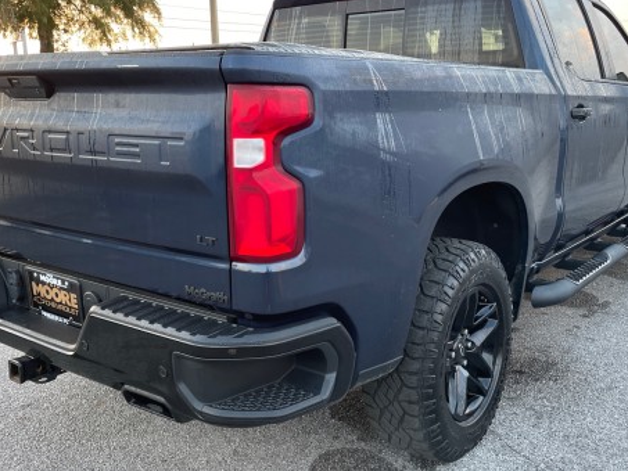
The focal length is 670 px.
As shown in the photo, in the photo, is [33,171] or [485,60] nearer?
[33,171]

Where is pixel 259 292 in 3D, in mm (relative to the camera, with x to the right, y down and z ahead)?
(-148, 157, 1845)

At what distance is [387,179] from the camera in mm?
2064

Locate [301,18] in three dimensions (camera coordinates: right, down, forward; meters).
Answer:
(-0.07, -1.27, 3.91)

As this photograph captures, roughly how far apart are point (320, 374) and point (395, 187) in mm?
616

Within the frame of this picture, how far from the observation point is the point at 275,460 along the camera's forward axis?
269 centimetres

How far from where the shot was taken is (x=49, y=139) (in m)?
2.23

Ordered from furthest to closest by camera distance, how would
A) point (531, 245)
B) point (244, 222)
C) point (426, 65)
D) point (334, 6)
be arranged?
1. point (334, 6)
2. point (531, 245)
3. point (426, 65)
4. point (244, 222)

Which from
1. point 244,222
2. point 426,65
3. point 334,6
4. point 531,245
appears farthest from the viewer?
point 334,6

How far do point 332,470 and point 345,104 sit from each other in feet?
4.76

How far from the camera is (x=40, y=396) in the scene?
3.23m

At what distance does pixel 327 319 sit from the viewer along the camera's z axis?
6.51 ft

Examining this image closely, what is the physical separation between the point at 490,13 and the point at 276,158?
193cm

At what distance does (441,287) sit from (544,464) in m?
0.86

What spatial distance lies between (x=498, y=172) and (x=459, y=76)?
432 mm

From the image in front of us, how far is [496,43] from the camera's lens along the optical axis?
10.6ft

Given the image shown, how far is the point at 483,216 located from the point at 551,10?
4.00 ft

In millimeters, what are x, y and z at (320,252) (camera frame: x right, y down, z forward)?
(20, 49, 1919)

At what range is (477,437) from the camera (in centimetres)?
273

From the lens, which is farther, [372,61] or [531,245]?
[531,245]

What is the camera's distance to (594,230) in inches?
162

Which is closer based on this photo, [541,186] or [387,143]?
[387,143]

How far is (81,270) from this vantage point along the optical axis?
2.31 meters
